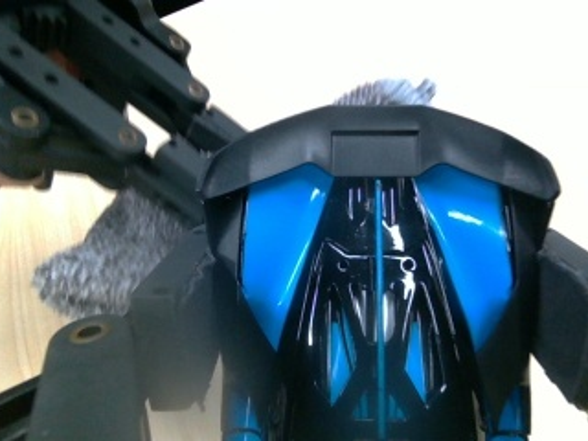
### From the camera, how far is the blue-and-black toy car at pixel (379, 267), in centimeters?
7.2 cm from the camera.

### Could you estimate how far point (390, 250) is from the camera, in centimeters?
The depth is 7.2 cm.

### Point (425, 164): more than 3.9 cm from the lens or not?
yes

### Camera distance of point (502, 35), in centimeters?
Point (502, 35) sits about 33.1 cm away.

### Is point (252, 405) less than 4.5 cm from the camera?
no

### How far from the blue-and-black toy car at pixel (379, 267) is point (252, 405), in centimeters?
About 3.3 cm apart.

